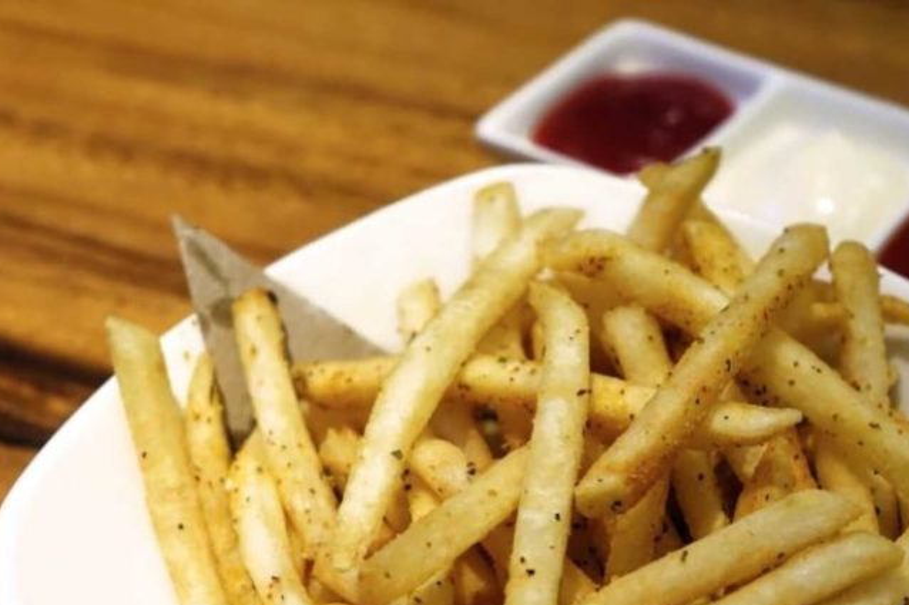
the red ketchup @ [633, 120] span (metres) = 0.048
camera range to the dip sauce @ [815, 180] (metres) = 0.459
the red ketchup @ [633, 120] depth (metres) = 0.478
